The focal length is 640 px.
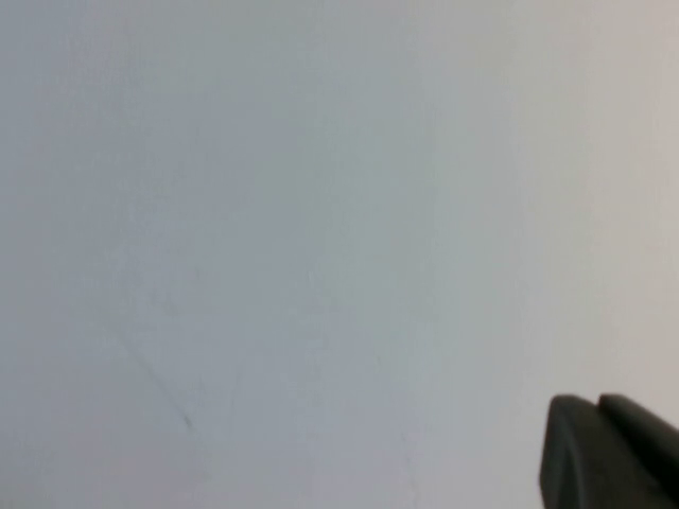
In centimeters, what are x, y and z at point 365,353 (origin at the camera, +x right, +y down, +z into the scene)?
(2.6, 8.1, 61.0)

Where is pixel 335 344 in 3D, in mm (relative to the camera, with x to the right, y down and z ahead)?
(-2, 71, 605)

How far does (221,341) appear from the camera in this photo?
0.59m

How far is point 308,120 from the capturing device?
578mm

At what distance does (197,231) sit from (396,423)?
0.26 metres

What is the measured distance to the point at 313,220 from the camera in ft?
1.93

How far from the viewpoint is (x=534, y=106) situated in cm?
60.1

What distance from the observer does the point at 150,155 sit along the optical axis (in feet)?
1.85

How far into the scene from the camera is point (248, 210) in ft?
1.90

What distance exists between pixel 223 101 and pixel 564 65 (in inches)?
12.38

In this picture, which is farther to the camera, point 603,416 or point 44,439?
point 44,439

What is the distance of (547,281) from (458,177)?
0.14 m

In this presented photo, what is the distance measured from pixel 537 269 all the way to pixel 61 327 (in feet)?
1.45

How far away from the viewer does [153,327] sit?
1.911 feet

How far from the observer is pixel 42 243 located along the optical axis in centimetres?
56.0

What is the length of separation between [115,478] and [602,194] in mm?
527

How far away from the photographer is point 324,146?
583mm

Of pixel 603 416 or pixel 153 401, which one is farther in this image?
pixel 153 401

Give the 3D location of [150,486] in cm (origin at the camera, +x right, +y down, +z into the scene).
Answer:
(-17.3, 20.1, 59.7)

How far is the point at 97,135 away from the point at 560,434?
52.9cm

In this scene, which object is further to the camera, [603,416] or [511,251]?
[511,251]
